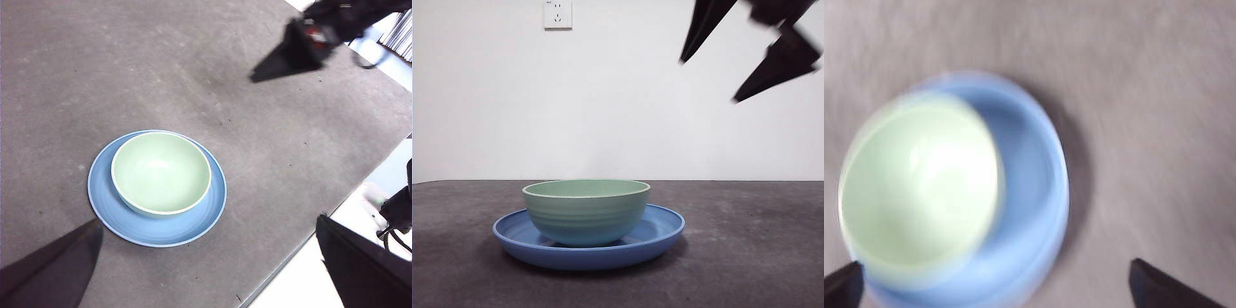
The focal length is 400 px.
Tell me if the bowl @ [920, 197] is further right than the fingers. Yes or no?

no

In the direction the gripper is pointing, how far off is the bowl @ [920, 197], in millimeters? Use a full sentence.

In the gripper's forward direction, the gap from the tips to the bowl @ [920, 197] measures 204 mm.

